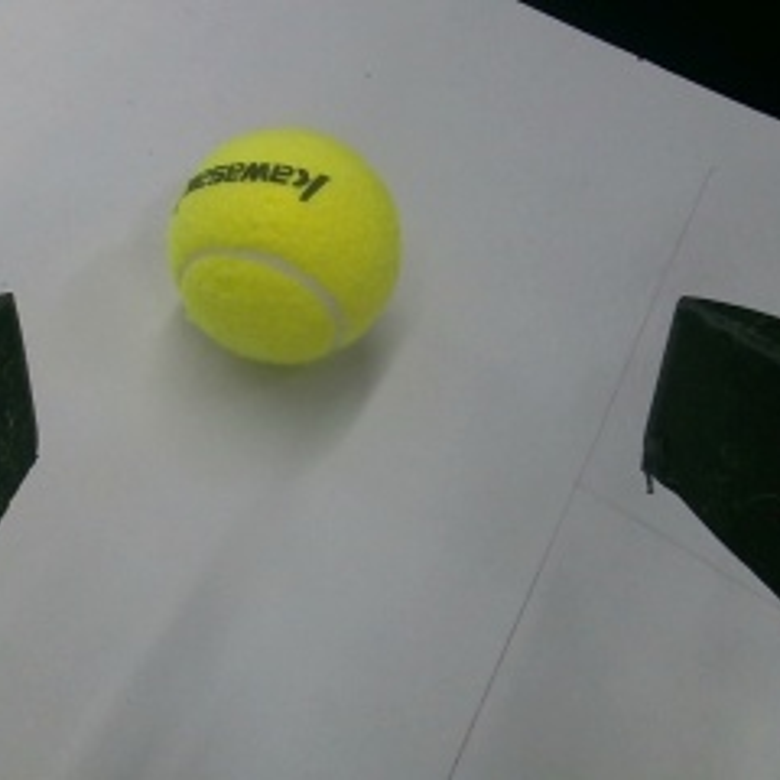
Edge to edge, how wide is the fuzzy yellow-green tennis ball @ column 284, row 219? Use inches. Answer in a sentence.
The fuzzy yellow-green tennis ball @ column 284, row 219 measures 2.4 in across.
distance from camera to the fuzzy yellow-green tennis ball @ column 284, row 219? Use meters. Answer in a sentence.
The estimated depth of the fuzzy yellow-green tennis ball @ column 284, row 219 from the camera is 0.173 m.
